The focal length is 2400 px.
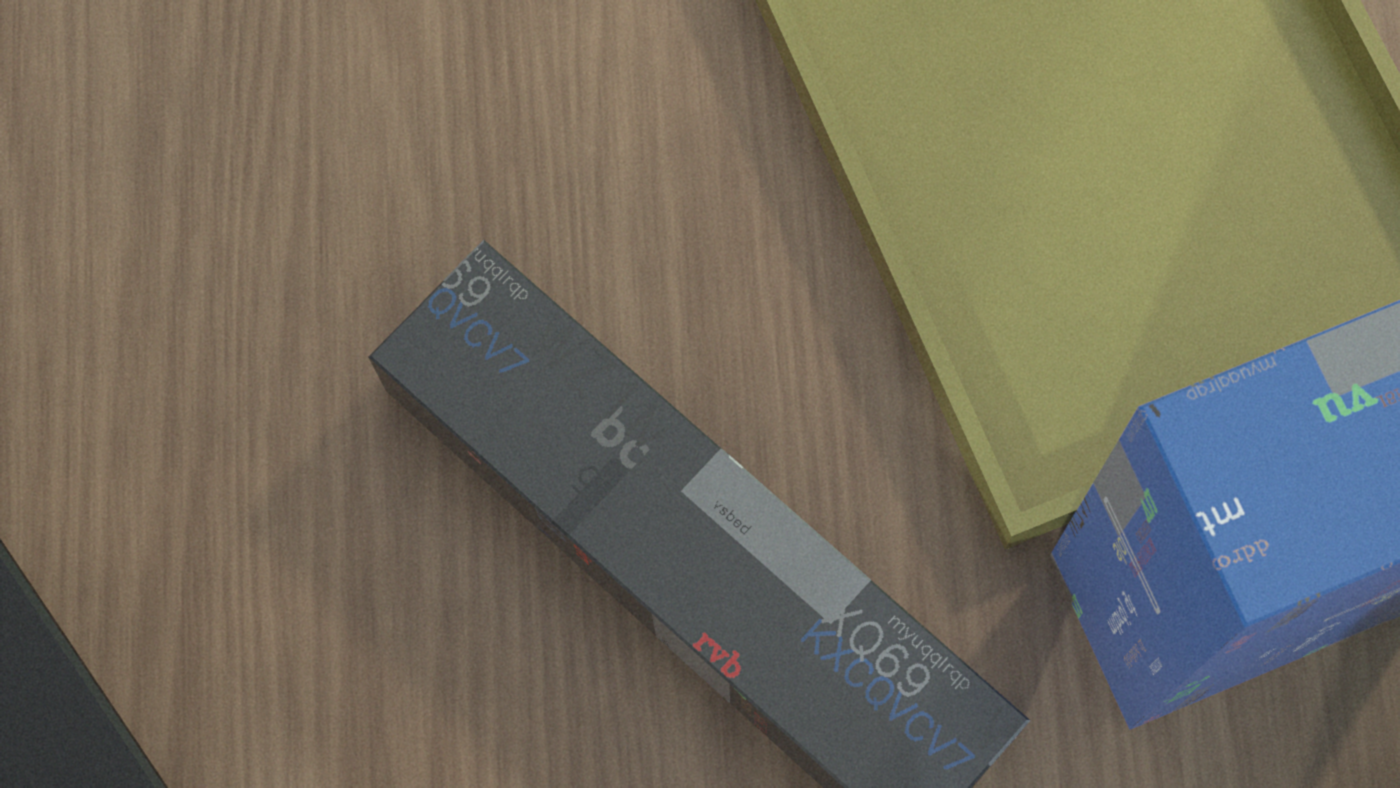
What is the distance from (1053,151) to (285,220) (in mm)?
235

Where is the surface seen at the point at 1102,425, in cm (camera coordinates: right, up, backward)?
(11.9, -0.9, -70.7)

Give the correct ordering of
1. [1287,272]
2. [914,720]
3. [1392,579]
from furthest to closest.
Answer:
[1287,272], [914,720], [1392,579]

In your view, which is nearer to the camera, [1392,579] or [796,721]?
[1392,579]

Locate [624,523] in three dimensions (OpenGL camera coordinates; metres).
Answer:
(-0.021, -0.036, -0.666)

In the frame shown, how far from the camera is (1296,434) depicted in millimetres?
539

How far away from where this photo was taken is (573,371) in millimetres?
678

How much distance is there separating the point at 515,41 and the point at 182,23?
105 mm

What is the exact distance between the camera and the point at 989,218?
72.5 cm

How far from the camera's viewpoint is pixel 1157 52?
73.9 cm

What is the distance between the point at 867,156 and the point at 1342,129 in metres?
0.14

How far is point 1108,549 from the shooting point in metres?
0.62

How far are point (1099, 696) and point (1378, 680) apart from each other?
3.16 inches

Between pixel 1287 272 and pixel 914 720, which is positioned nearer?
pixel 914 720

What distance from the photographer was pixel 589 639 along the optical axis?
2.282 ft

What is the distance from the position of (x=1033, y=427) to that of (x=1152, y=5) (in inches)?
5.58

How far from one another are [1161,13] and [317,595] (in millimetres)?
313

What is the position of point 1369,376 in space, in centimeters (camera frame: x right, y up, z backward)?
(15.1, 0.4, -54.2)

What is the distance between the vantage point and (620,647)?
2.279 feet

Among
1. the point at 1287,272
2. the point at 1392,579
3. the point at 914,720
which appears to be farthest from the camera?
the point at 1287,272

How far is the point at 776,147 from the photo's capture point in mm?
736

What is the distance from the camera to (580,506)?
66.8 centimetres

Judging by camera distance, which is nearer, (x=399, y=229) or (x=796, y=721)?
(x=796, y=721)
